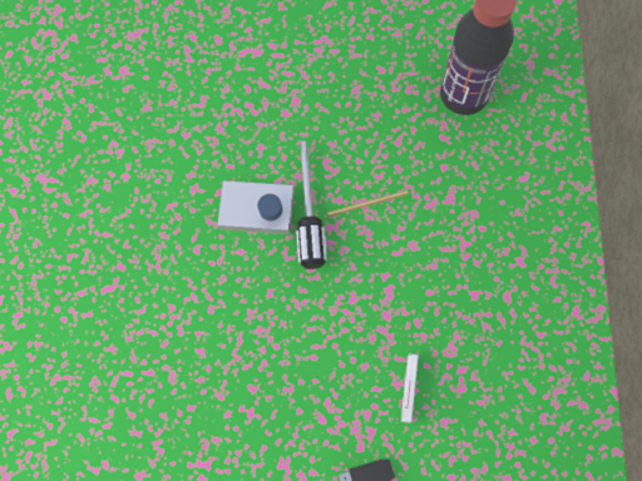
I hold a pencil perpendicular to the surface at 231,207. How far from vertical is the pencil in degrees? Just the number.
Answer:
0
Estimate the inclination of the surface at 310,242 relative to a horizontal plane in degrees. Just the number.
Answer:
5
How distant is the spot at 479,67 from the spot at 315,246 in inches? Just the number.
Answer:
8
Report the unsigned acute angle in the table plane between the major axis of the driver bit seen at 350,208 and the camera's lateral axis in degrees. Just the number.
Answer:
16
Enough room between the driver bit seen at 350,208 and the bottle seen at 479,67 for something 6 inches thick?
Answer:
nope
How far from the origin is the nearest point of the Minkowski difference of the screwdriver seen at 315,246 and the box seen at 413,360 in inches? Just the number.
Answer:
4
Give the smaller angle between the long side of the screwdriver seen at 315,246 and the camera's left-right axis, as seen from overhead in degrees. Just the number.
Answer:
86
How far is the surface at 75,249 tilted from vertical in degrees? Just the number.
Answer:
90
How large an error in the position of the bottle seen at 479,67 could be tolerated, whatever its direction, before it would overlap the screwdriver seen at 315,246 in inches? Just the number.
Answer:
5
